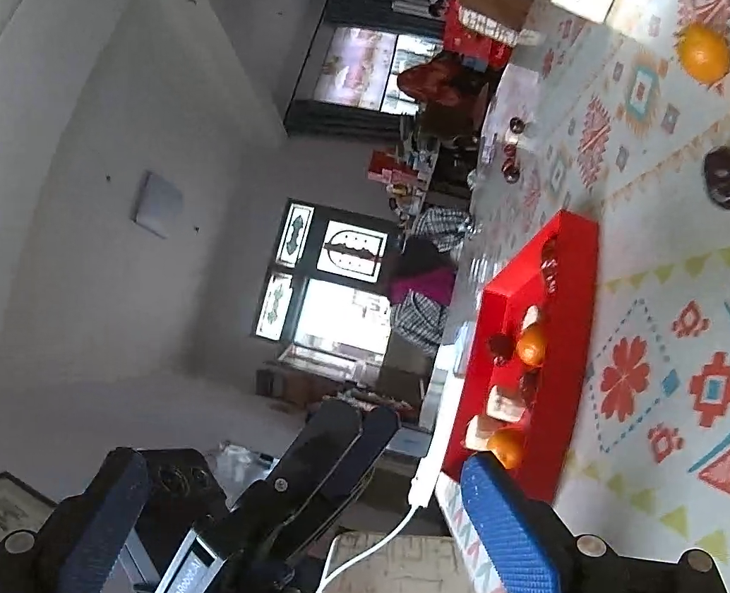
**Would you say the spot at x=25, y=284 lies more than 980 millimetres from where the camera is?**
yep

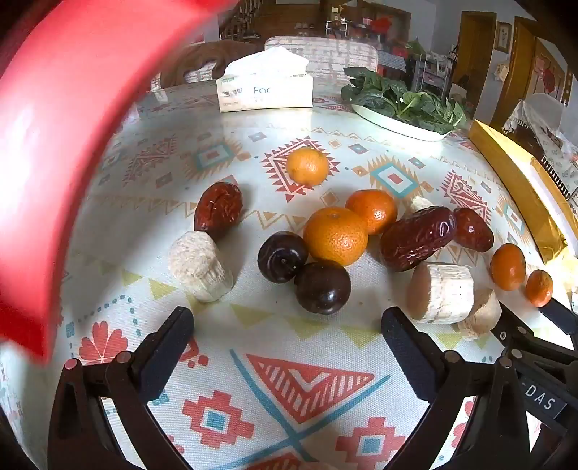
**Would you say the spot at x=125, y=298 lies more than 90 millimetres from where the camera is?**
yep

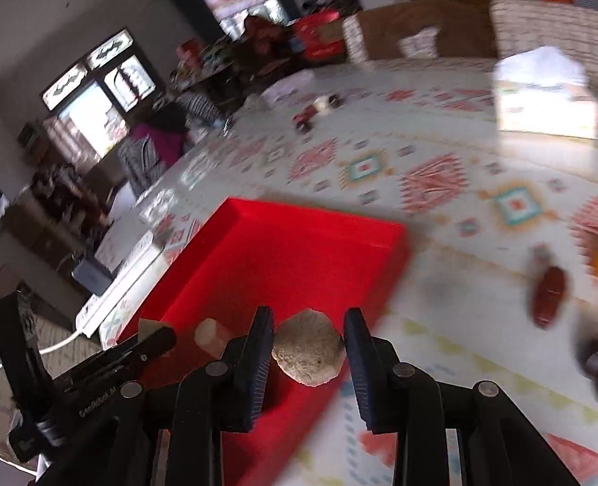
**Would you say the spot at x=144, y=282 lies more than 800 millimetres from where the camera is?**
nope

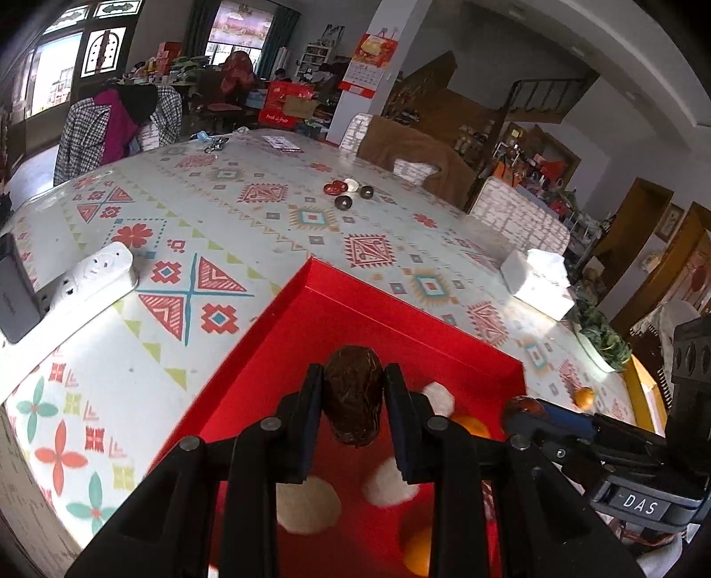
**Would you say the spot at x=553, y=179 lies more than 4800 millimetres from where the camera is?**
nope

